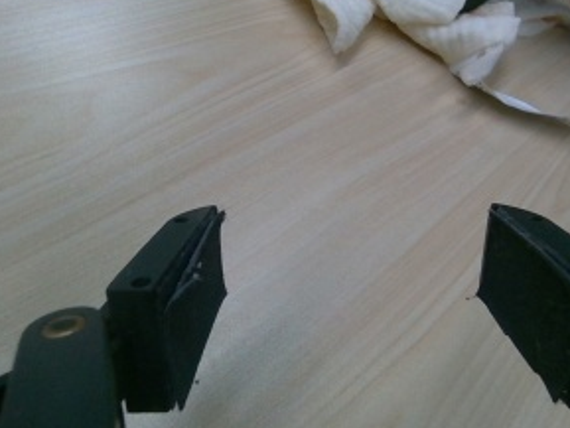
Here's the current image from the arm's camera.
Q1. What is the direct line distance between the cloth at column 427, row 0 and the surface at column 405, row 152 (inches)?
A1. Around 4.6in, point to point.

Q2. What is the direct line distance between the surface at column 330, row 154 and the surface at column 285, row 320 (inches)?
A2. Around 3.4in, point to point.

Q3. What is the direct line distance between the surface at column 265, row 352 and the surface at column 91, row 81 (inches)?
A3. Around 5.8in, point to point.

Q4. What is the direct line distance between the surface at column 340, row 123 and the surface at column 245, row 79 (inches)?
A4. Around 2.1in, point to point.

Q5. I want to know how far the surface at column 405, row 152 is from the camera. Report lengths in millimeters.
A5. 214mm, roughly.

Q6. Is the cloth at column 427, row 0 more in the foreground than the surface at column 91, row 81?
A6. no

